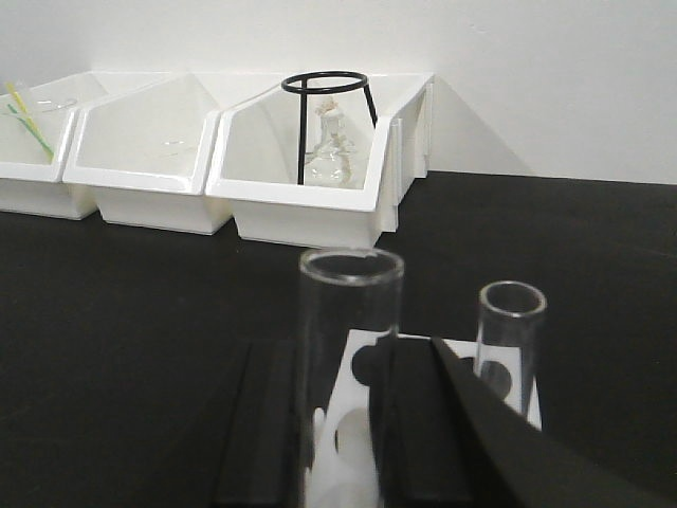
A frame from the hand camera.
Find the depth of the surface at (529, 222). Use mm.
around 496 mm
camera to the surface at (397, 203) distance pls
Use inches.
around 18.7 in
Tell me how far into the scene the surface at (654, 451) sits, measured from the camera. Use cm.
around 26.8 cm
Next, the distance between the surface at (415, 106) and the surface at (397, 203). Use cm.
around 11.0 cm
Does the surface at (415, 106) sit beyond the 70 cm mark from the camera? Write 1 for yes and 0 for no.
0
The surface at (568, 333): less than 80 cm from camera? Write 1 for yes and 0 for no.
1
